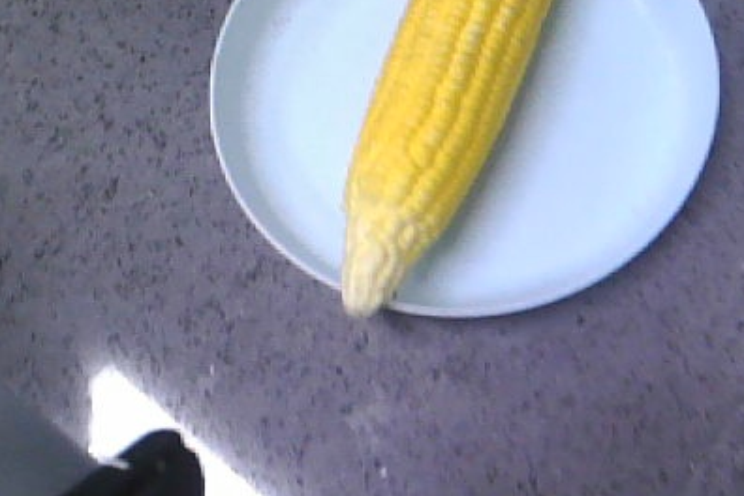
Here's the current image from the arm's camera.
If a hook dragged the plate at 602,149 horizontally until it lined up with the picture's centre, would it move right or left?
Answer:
Left.
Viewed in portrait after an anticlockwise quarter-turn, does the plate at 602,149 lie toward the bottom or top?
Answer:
Top.
